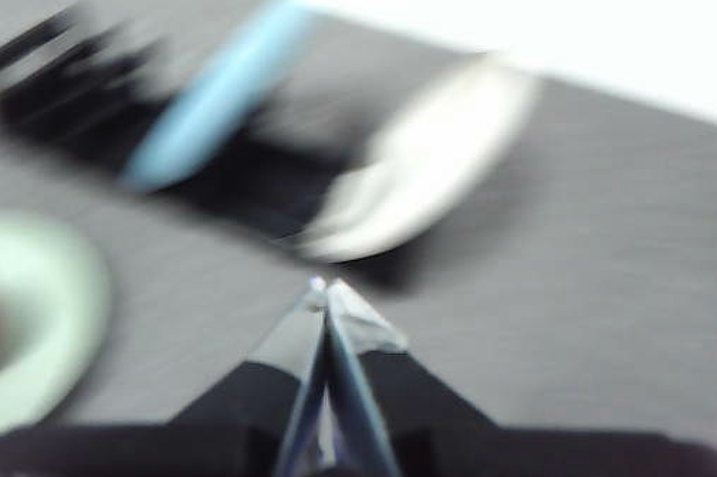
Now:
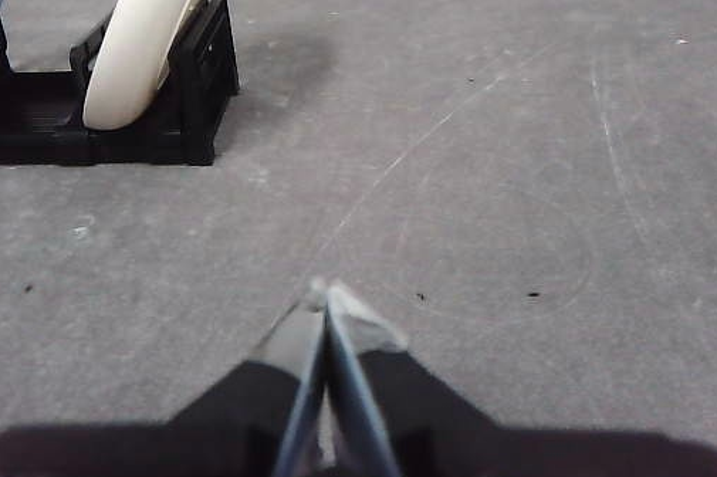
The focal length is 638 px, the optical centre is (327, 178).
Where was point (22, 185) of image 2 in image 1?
[258, 267]
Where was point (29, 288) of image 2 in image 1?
hidden
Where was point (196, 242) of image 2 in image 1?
hidden
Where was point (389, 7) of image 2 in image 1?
[600, 137]
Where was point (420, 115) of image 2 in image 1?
[595, 310]
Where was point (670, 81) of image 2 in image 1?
out of view
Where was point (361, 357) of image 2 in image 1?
on the gripper
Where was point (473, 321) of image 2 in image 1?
out of view
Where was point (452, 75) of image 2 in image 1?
[637, 265]
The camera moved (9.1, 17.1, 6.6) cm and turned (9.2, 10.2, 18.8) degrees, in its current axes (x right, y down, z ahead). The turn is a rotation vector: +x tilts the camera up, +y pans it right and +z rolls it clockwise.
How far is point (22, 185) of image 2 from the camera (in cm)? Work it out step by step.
In image 1: (258, 267)
Lens distortion: small
With the camera's turn undone = (258, 267) rotated by (-9.2, -10.2, -18.8) degrees = (189, 416)
Disparity in y = 416 - 185 = 231 px
Pixels from centre = 416 - 178 = 238 px
Depth = (focal length · move down - pixels from centre · move ahead) / disparity = (638 · 17.1 - 238 · 6.6) / 231 = (10909.8 - 1570.8) / 231 = 9339 / 231 = 40.4 cm
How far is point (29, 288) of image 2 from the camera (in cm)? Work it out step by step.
In image 1: hidden, so can't triangulate
Depth ≈ 32.3 cm
